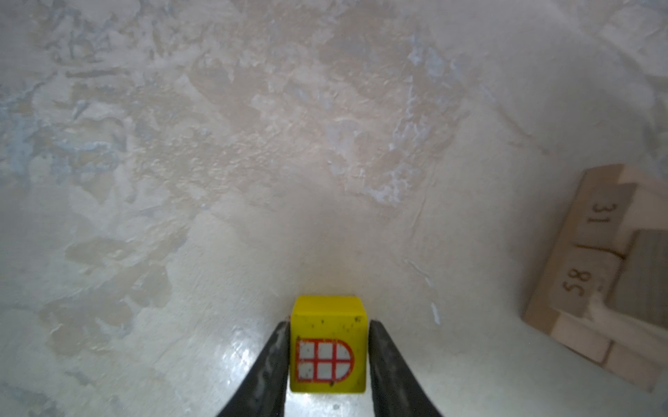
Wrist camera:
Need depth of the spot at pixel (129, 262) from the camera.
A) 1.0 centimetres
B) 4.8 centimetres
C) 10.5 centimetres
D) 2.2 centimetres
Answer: C)
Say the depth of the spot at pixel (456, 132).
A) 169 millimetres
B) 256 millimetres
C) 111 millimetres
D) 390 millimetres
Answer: C)
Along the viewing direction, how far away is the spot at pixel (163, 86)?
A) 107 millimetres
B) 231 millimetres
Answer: A)
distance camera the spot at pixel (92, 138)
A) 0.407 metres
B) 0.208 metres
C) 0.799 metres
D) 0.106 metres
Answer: D)
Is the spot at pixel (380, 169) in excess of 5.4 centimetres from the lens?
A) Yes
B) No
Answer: A)
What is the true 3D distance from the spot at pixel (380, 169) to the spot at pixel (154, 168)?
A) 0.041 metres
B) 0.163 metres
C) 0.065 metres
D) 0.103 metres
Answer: D)
